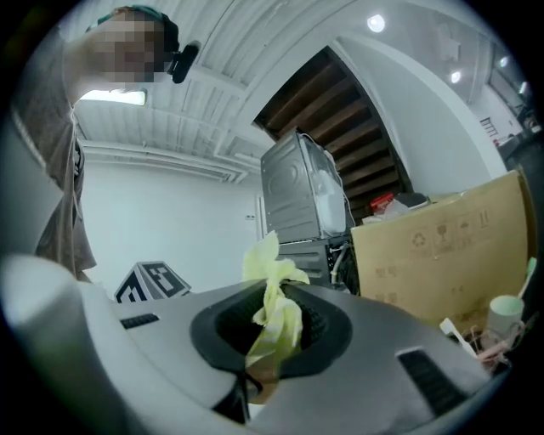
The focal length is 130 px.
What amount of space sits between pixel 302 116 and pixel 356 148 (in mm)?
821

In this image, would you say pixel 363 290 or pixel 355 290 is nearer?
pixel 363 290

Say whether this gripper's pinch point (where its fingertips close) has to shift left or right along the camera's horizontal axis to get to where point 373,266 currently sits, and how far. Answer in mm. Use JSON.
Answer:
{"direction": "right", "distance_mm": 269}

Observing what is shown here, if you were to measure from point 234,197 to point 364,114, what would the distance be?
8.289 ft

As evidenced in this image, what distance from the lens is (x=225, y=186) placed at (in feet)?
8.333

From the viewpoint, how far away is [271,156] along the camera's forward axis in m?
1.057

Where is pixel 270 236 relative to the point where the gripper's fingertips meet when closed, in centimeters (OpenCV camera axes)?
(0.5, -3.2, 1.5)

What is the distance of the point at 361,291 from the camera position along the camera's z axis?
0.939 ft

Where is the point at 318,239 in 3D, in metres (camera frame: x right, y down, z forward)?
(0.256, 0.136, 0.689)

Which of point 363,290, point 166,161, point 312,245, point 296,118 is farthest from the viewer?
point 166,161

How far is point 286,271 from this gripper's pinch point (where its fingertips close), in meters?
0.022

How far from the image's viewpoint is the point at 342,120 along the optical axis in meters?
1.163

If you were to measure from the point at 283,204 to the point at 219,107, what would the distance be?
161.5 cm

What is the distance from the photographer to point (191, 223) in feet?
6.456

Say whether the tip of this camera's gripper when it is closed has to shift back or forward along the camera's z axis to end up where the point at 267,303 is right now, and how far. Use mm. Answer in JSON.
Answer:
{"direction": "back", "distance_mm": 19}

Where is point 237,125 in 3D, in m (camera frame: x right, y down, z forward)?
(-0.455, -1.166, 1.444)

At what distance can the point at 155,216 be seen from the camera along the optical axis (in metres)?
1.612

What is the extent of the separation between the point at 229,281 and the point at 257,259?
7.890ft

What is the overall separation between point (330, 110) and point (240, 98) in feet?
3.376

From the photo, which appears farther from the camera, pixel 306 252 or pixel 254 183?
pixel 254 183

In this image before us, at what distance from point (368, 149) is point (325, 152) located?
0.829 m

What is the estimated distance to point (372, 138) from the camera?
1210 mm

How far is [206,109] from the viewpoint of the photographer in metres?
1.313

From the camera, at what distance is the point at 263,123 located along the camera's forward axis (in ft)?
5.127

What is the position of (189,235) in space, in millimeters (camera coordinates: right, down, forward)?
(-1367, 348, 1901)

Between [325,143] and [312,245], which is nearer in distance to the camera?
[312,245]

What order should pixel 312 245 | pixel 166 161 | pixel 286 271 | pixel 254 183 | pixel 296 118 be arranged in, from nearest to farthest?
pixel 286 271 → pixel 312 245 → pixel 296 118 → pixel 166 161 → pixel 254 183
